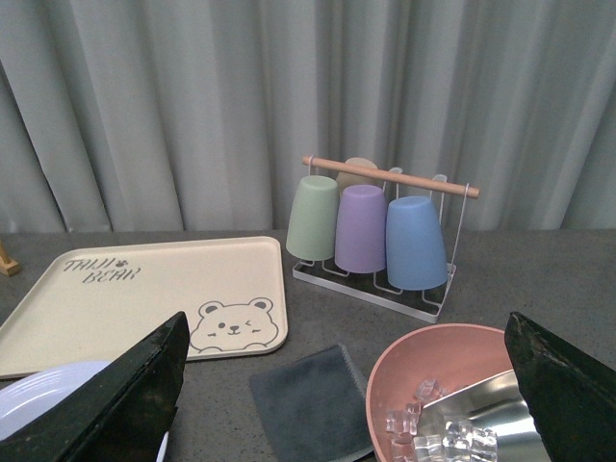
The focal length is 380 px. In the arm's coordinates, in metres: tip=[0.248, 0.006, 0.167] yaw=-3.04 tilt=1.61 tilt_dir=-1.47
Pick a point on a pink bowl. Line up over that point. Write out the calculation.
Pink bowl: at (458, 355)
Going straight down, the gripper lands: below the image
Error right in the image ≈ 0.139 m
Error up in the image ≈ 0.210 m
Image right, in the arm's axes = (cos(yaw), sin(yaw)) = (cos(-3.04), sin(-3.04)) = (-0.995, -0.101)
Image up, in the arm's axes = (-sin(yaw), cos(yaw)) = (0.101, -0.995)
Move = error right * image right + error up * image up = 0.139 * (-0.995, -0.101) + 0.210 * (0.101, -0.995) = (-0.117, -0.223) m
Goal = tip + move = (0.248, 0.006) + (-0.117, -0.223) = (0.131, -0.217) m
Distance to move = sqrt((-0.117)^2 + (-0.223)^2) = 0.252 m
Already lined up (within 0.02 m)? 0.252 >= 0.02, so no
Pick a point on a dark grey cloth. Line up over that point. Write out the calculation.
Dark grey cloth: at (311, 399)
Going straight down, the gripper lands: below the image
Error right in the image ≈ -0.013 m
Error up in the image ≈ 0.205 m
Image right, in the arm's axes = (cos(yaw), sin(yaw)) = (cos(-3.04), sin(-3.04)) = (-0.995, -0.101)
Image up, in the arm's axes = (-sin(yaw), cos(yaw)) = (0.101, -0.995)
Move = error right * image right + error up * image up = -0.013 * (-0.995, -0.101) + 0.205 * (0.101, -0.995) = (0.034, -0.203) m
Goal = tip + move = (0.248, 0.006) + (0.034, -0.203) = (0.282, -0.197) m
Distance to move = sqrt(0.034^2 + (-0.203)^2) = 0.206 m
Already lined up (within 0.02 m)? 0.206 >= 0.02, so no
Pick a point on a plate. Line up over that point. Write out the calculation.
Plate: at (33, 395)
Going straight down, the gripper lands: below the image
Error right in the image ≈ -0.307 m
Error up in the image ≈ 0.198 m
Image right, in the arm's axes = (cos(yaw), sin(yaw)) = (cos(-3.04), sin(-3.04)) = (-0.995, -0.101)
Image up, in the arm's axes = (-sin(yaw), cos(yaw)) = (0.101, -0.995)
Move = error right * image right + error up * image up = -0.307 * (-0.995, -0.101) + 0.198 * (0.101, -0.995) = (0.325, -0.166) m
Goal = tip + move = (0.248, 0.006) + (0.325, -0.166) = (0.573, -0.160) m
Distance to move = sqrt(0.325^2 + (-0.166)^2) = 0.365 m
Already lined up (within 0.02 m)? 0.365 >= 0.02, so no
